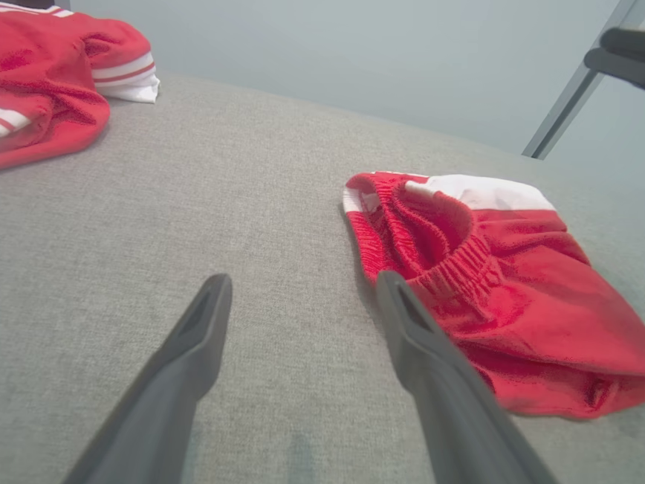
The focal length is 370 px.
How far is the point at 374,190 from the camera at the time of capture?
239 millimetres

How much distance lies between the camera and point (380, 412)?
0.174 metres

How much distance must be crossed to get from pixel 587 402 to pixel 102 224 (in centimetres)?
28.2

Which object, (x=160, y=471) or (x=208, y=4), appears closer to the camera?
(x=160, y=471)

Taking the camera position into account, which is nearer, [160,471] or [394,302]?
[160,471]

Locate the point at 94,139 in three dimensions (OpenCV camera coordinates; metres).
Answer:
(-0.157, -0.070, 0.243)

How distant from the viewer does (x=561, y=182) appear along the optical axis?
1.454 feet

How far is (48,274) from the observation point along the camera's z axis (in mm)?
172

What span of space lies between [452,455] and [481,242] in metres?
0.131

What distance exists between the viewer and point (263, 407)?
161 millimetres

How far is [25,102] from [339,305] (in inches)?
8.84

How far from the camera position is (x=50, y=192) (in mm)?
208

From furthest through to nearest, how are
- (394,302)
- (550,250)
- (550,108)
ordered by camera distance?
(550,108)
(550,250)
(394,302)

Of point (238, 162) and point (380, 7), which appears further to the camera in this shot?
point (380, 7)

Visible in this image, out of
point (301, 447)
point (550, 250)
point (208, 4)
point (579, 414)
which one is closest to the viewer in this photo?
point (301, 447)

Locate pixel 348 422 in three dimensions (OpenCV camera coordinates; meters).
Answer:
(0.011, 0.081, 0.168)

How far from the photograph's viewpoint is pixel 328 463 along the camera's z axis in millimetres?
156

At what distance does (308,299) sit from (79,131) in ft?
0.621

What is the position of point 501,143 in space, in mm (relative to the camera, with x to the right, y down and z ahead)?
(396, -219, 826)

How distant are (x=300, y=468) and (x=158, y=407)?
4.31 inches

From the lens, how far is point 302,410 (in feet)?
0.540

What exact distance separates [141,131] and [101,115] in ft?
0.109

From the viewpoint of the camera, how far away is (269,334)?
18.2 centimetres
